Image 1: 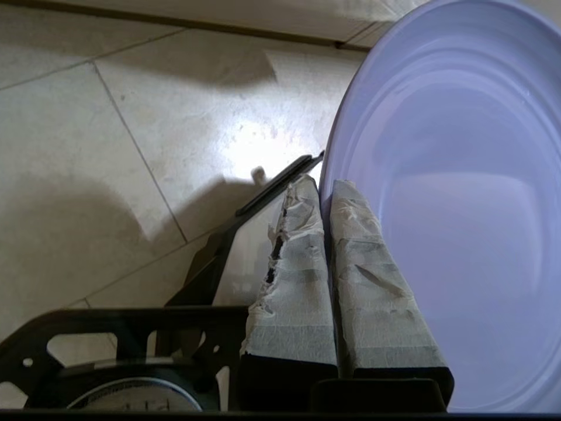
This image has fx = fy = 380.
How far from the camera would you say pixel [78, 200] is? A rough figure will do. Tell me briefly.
Roughly 599 mm from the viewpoint.

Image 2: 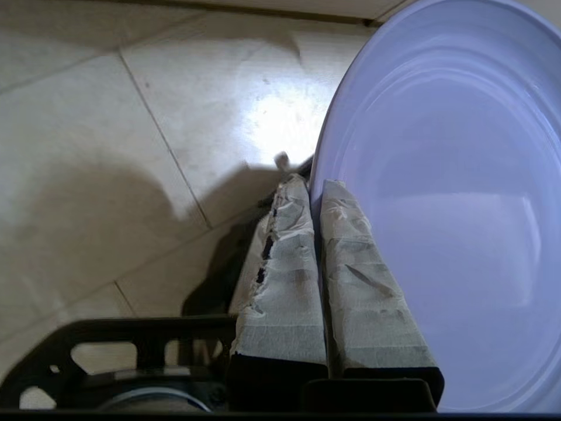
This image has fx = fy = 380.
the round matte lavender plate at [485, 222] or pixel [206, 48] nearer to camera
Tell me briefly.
The round matte lavender plate at [485, 222] is in front.

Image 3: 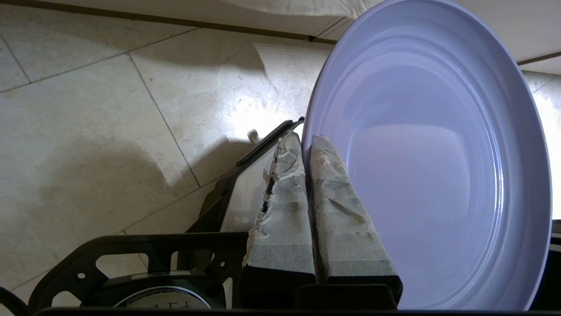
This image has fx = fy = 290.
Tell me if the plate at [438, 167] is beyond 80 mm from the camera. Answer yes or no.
yes

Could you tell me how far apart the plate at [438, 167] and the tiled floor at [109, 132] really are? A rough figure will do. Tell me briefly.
approx 607 mm

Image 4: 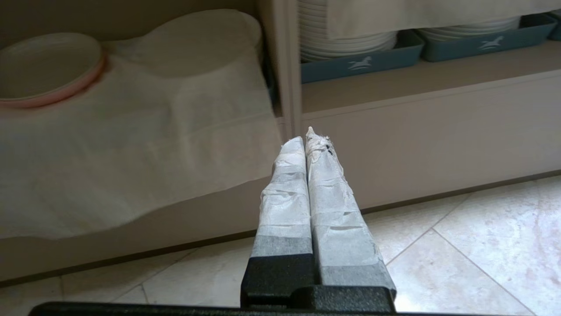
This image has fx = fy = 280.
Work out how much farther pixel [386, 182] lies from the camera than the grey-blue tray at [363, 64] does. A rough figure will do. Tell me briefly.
Roughly 137 mm.

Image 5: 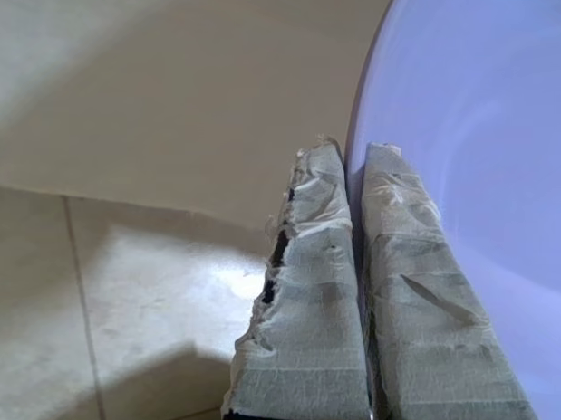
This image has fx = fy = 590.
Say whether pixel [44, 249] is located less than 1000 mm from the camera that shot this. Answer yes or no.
yes

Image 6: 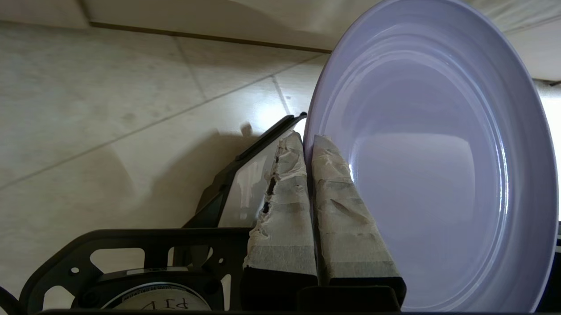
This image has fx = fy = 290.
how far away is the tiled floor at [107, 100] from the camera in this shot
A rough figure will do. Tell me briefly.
Depth: 574 mm.

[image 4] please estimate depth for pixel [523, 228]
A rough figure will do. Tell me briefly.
Around 716 mm.

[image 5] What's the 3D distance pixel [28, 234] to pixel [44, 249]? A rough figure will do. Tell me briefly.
Approximately 22 mm.

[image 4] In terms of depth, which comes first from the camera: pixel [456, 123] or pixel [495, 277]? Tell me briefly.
Pixel [456, 123] is in front.

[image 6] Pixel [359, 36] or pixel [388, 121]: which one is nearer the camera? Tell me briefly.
Pixel [359, 36].

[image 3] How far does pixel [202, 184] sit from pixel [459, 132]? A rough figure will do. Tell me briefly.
That's roughly 570 mm.

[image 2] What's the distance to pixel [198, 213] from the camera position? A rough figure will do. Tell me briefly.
Maybe 660 mm.

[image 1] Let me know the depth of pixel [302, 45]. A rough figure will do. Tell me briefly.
716 mm or so.

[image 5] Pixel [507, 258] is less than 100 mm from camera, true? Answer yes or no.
no

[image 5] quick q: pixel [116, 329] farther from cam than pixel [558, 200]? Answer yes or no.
yes

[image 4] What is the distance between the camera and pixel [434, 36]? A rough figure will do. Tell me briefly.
It's 529 mm away.

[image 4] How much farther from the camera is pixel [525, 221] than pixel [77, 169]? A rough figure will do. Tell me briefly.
Pixel [525, 221] is 262 mm farther back.

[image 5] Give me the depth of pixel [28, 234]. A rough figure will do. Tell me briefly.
615 mm.

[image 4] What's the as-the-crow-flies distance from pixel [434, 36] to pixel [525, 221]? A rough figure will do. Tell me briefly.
Looks like 559 mm.

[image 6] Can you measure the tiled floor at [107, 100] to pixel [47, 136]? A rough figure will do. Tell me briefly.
About 124 mm, straight-line.

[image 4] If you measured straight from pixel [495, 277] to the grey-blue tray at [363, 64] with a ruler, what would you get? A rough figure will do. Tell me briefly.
Roughly 578 mm.

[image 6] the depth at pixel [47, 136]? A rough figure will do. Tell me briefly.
535 mm from the camera.

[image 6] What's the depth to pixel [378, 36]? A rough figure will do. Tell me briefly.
That's 157 mm.

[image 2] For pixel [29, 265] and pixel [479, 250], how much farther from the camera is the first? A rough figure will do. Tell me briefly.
414 mm, approximately.

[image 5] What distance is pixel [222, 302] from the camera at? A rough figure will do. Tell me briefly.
674 mm or so.

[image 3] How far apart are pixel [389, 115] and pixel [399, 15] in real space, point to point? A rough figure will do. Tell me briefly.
Estimated: 53 mm.

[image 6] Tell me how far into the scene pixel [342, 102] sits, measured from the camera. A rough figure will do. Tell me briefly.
The camera is 154 mm from pixel [342, 102].

